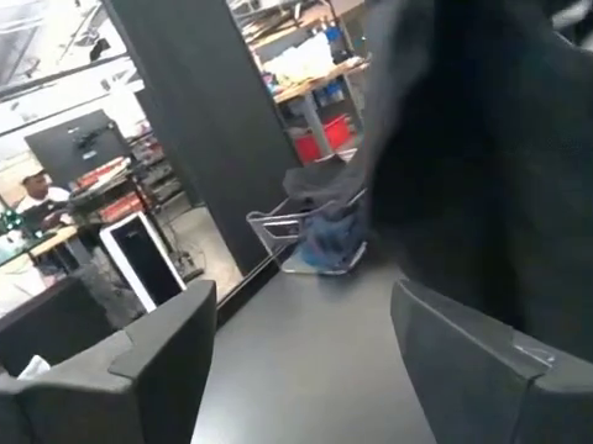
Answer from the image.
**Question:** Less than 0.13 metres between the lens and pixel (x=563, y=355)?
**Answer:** Yes.

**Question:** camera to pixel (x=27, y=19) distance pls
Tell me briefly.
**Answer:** 4.32 metres.

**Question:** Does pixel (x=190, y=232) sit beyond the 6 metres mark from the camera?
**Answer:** No.

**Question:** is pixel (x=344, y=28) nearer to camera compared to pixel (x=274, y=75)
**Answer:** No.

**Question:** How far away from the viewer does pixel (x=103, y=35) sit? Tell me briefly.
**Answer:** Somewhere near 4.88 metres.

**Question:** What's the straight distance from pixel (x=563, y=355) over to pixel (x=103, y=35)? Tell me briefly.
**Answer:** ~5.92 metres

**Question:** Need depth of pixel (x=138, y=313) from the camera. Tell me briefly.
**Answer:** Roughly 3.08 metres from the viewpoint.

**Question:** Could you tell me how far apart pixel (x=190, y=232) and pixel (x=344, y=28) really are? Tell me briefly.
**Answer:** About 2.59 metres, straight-line.

